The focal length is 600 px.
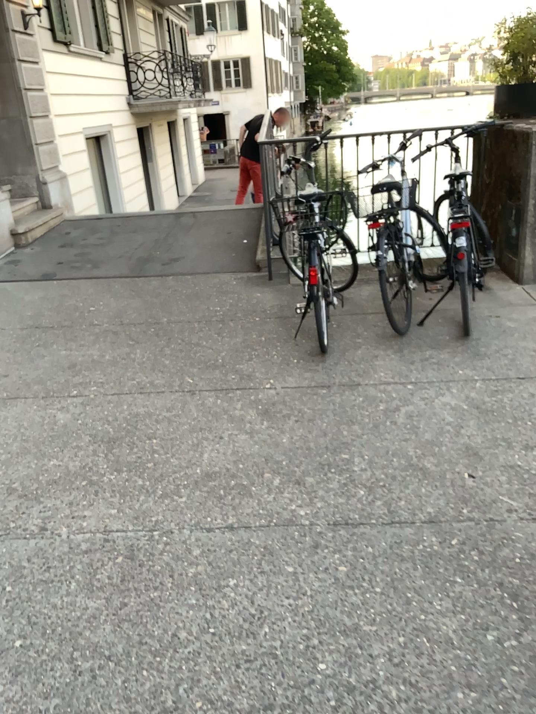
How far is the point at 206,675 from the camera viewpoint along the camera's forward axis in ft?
5.29

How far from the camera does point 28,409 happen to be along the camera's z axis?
123 inches

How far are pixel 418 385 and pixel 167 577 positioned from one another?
170 centimetres

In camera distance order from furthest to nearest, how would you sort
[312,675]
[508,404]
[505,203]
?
[505,203], [508,404], [312,675]

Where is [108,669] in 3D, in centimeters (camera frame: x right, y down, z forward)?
(-44, 86, 164)

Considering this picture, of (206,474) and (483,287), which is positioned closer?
(206,474)

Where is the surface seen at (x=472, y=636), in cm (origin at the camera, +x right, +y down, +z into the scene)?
(57, 79, 168)

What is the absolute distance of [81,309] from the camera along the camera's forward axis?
15.1 ft

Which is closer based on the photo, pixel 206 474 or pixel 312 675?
pixel 312 675

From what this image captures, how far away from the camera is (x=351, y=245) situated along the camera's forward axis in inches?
147

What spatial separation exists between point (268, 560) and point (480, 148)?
394 centimetres

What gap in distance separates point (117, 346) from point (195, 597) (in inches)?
89.7

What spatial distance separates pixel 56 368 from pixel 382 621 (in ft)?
8.36

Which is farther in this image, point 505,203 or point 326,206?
point 505,203

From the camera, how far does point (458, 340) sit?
3.65 m

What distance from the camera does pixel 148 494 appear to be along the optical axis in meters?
2.38

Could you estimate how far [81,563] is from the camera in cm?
204

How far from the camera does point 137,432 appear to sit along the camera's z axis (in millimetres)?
2816

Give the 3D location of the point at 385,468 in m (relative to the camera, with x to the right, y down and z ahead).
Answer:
(0.47, 0.46, 2.44)

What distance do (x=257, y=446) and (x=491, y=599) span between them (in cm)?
117

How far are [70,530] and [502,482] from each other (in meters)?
1.64

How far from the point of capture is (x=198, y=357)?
3.61 metres

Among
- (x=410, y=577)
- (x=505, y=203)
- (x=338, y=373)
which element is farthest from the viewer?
(x=505, y=203)
